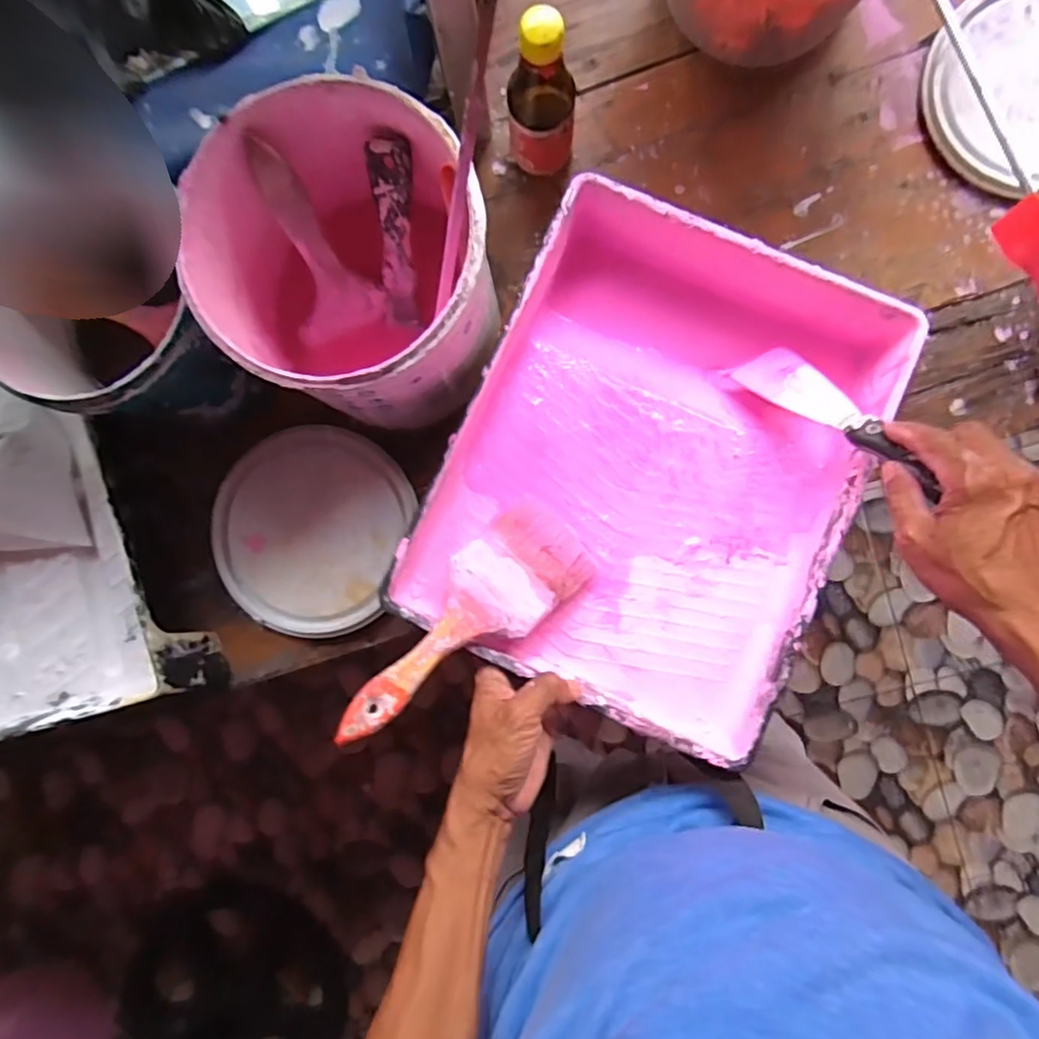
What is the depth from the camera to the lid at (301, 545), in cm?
52.4
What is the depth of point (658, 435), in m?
0.411
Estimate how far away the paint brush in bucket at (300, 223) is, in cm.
41.6
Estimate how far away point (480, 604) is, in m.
0.401
